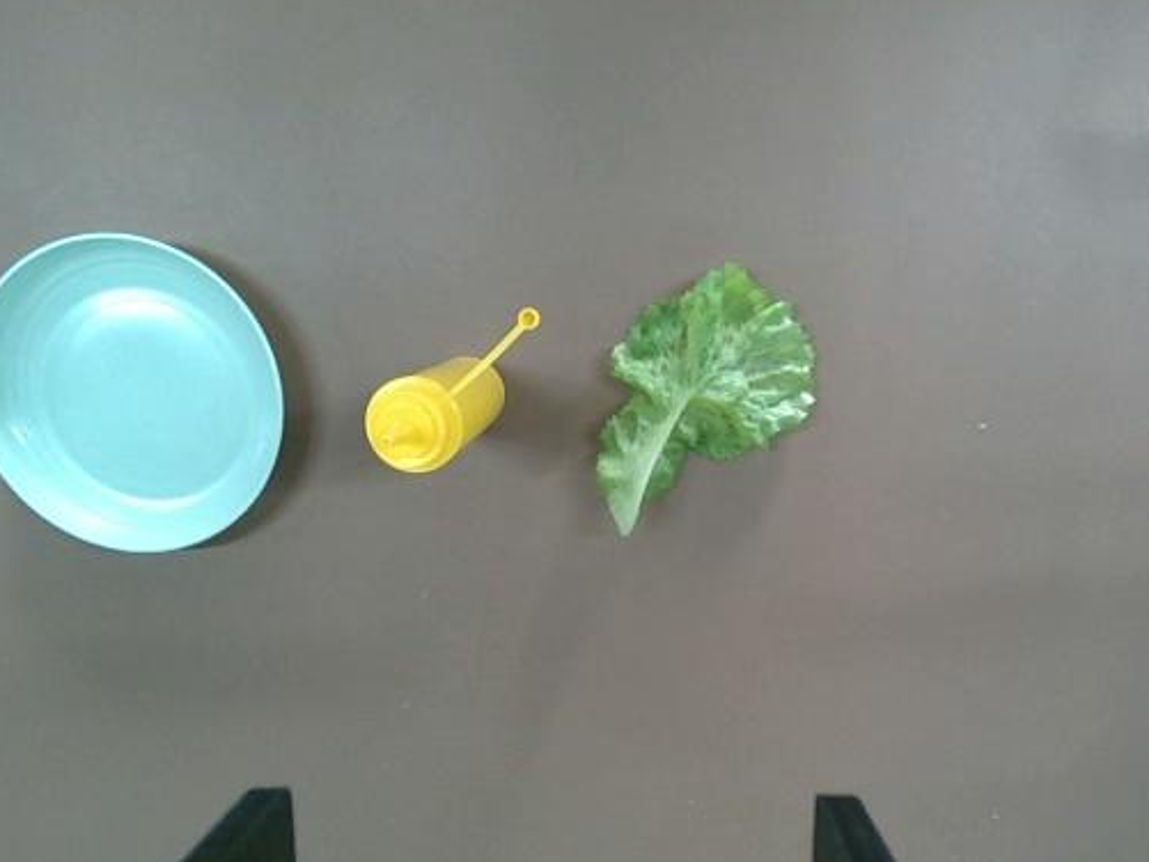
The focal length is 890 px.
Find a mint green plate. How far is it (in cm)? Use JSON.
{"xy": [120, 390], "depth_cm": 56.7}
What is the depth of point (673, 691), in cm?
61.0
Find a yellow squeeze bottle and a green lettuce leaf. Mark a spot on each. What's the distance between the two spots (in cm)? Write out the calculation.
Yellow squeeze bottle: at (434, 416), depth ≈ 42.0 cm
Green lettuce leaf: at (702, 381), depth ≈ 54.5 cm
Offset in the image plane ≈ 14.2 cm
Depth offset = 54.5 - 42.0 = 12.5 cm
Distance = √(offset in the image plane² + depth offset²) = √(14.2² + 12.5²) = 18.9 cm
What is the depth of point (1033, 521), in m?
0.578
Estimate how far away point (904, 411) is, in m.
0.564
